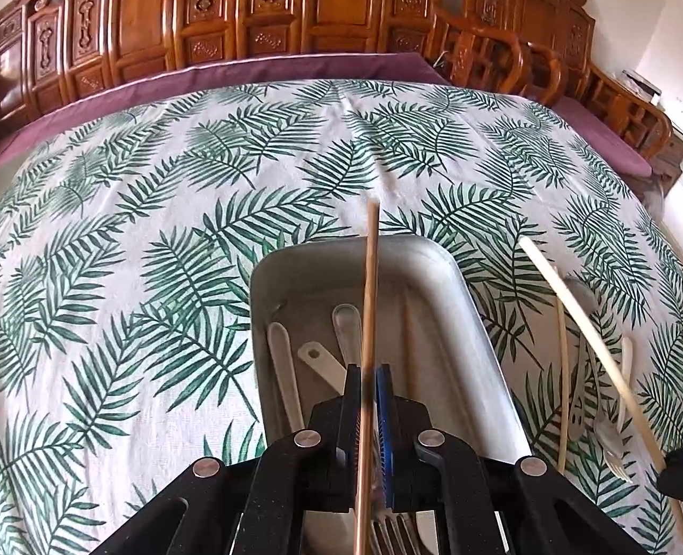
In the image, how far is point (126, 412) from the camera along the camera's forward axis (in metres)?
0.17

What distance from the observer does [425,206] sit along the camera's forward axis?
0.30m

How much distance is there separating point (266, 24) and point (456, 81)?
649mm

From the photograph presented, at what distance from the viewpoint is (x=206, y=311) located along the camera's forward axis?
22.1cm

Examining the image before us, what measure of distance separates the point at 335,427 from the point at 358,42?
1204 millimetres

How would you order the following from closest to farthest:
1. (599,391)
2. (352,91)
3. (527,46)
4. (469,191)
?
(599,391)
(469,191)
(352,91)
(527,46)

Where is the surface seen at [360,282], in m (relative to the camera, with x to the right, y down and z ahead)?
(0.013, 0.004, 0.224)

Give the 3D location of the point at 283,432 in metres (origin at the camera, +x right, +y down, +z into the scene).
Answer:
(-0.033, 0.084, 0.163)

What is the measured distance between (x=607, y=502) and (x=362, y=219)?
31.6 centimetres

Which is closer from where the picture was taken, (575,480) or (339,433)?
(339,433)

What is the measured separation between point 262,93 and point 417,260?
1.309 feet

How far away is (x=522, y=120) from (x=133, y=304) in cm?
63.4

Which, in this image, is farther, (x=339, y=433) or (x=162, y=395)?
(x=162, y=395)

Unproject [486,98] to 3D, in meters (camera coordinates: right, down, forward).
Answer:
(0.259, -0.336, 0.500)

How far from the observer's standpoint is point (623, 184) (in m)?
0.41

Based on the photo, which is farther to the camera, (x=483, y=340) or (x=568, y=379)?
(x=568, y=379)

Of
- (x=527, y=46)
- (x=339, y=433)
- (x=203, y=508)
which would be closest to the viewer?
(x=203, y=508)

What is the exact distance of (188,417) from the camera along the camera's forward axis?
17.5 centimetres

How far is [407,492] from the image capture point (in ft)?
0.20

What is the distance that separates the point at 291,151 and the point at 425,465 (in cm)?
33.8

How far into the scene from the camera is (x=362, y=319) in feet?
0.72

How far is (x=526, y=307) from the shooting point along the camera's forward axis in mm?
239

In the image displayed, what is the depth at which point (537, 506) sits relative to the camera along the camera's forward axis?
0.150 ft
